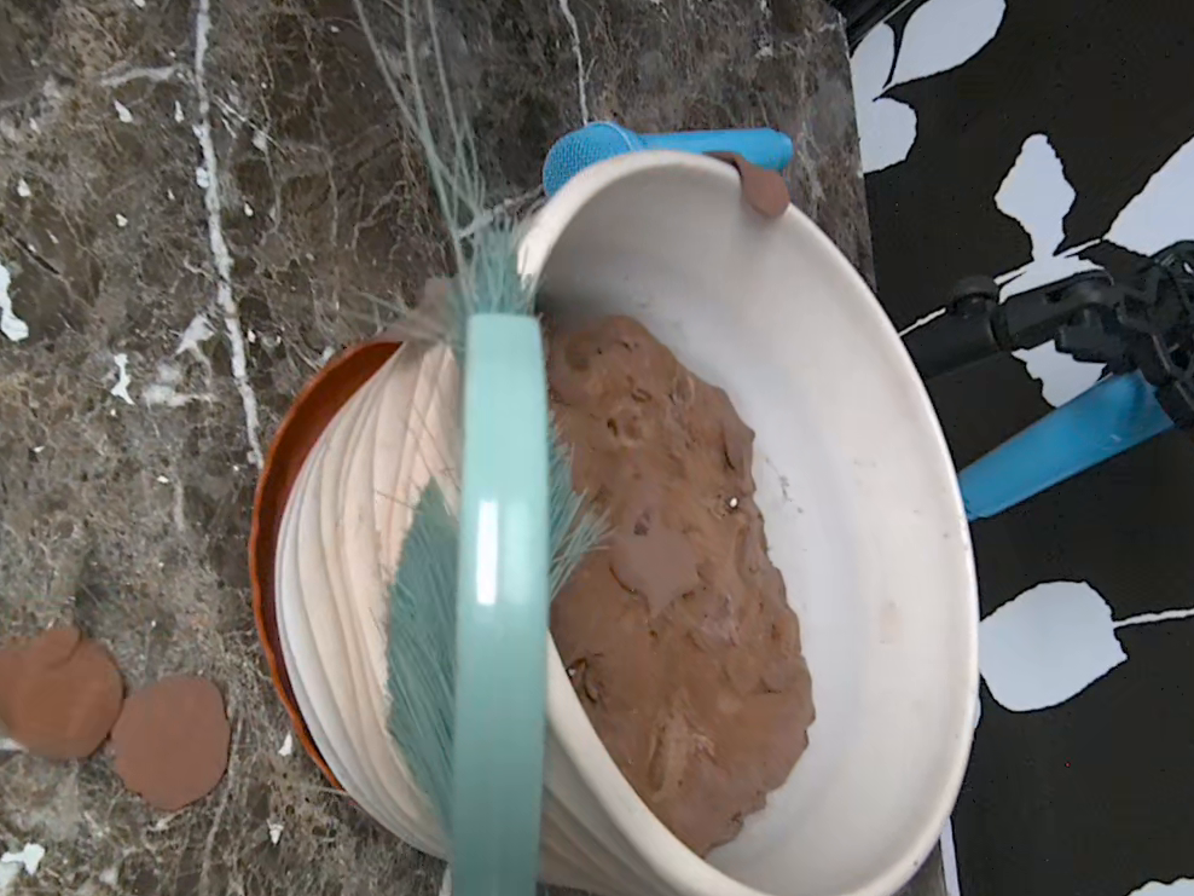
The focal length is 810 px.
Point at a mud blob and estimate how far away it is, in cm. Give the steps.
Location: (53, 678)
Endpoints: (24, 642), (95, 751)
Apparent span = √((95 − 24)² + (751 − 642)²) = 130 px
Physical span ≈ 4.1 cm
Depth = focal length × physical span / apparent span = 810 × 4.1 / 130 = 25.5 cm
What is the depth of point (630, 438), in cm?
28.4
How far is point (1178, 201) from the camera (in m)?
0.508
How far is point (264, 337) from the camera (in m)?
0.341
